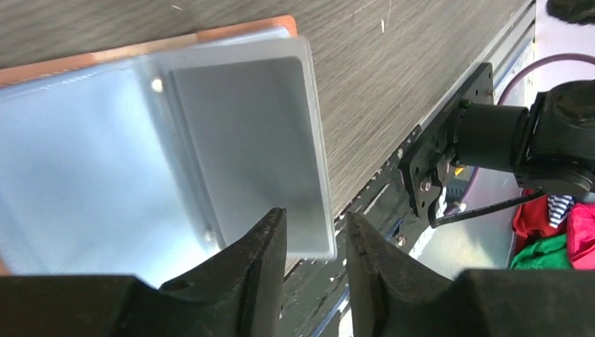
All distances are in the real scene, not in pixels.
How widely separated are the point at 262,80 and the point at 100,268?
3.60 inches

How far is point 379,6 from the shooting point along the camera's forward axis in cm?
24.6

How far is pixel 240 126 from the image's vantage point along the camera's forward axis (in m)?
0.147

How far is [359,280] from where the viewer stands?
0.323ft

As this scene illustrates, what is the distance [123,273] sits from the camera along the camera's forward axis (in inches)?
5.93

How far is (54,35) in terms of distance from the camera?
0.408 ft

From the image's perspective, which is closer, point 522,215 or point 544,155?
point 544,155

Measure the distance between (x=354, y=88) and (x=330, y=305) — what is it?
0.156m

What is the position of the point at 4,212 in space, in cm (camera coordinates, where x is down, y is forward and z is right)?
(1.4, 11.9, -9.1)

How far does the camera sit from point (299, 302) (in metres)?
0.241

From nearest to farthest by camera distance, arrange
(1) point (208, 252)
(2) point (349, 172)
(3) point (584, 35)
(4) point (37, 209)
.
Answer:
(4) point (37, 209), (1) point (208, 252), (2) point (349, 172), (3) point (584, 35)

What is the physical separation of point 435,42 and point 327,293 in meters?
0.229

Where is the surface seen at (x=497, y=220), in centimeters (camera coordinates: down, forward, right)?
(8.2, 55.2, 31.5)

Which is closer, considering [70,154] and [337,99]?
[70,154]

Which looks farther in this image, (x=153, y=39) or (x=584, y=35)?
(x=584, y=35)

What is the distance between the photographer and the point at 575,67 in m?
0.521

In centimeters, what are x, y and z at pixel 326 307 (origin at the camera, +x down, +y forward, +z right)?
(10.0, 26.2, 2.1)

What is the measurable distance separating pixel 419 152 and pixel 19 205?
0.271 m

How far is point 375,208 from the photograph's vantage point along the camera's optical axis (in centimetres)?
28.9

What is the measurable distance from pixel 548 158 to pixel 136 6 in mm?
301

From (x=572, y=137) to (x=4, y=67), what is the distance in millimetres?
335

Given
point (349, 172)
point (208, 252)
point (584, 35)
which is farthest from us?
point (584, 35)

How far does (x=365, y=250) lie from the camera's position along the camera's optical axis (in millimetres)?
96
